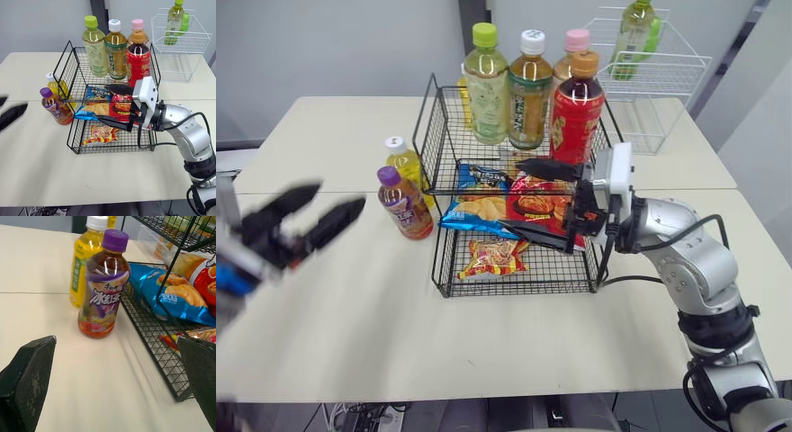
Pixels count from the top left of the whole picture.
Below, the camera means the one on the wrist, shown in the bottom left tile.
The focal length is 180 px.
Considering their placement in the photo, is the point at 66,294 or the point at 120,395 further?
the point at 66,294

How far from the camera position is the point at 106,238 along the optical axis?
203 mm

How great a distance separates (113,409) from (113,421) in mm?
14

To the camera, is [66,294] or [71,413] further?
[66,294]

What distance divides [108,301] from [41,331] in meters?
0.115

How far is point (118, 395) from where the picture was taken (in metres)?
0.221

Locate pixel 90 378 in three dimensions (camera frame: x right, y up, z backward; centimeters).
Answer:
(-2.3, -7.1, -23.0)

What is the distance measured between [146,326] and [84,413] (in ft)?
0.634

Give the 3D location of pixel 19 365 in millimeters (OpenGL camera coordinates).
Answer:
(-33, -15, -64)

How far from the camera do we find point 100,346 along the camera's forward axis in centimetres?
27.4

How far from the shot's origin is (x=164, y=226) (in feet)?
0.977

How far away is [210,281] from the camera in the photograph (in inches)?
13.23

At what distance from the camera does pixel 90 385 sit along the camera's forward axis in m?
0.222

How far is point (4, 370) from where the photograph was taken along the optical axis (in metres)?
0.064

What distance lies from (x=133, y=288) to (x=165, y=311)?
9.6 centimetres

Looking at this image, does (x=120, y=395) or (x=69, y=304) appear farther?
(x=69, y=304)

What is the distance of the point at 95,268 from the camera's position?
21.7 cm
